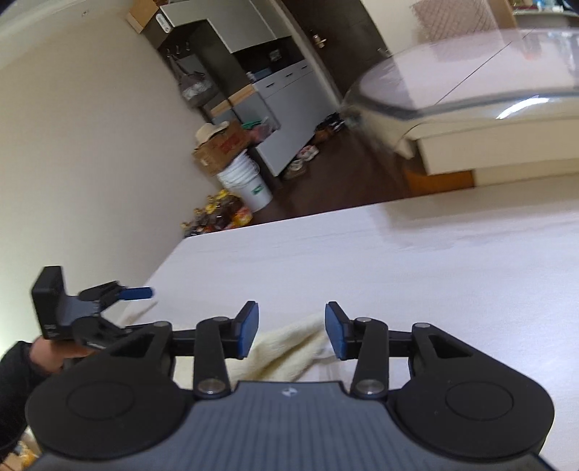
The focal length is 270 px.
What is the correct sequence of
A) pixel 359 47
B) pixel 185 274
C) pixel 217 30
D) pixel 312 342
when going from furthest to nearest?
pixel 359 47
pixel 217 30
pixel 185 274
pixel 312 342

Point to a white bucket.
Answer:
[250,180]

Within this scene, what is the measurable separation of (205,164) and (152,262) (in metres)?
0.840

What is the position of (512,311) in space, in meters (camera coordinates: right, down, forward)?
(0.149, 0.045, 0.130)

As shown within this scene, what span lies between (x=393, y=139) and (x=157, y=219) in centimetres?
186.8

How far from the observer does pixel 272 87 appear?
2.231 meters

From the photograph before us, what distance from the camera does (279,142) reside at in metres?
2.281

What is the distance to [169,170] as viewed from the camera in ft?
6.073

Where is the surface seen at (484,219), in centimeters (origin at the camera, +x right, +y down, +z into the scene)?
(17.8, -2.3, 19.8)

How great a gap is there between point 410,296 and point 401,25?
1.650m

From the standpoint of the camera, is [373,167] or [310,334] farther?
[373,167]

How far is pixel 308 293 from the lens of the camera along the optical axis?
0.258m

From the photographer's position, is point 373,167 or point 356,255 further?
point 373,167

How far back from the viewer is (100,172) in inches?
56.33

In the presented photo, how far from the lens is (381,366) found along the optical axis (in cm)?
6.5

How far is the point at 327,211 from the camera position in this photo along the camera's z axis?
1.657m

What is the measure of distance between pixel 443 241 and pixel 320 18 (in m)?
3.389

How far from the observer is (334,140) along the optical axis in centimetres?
255.2
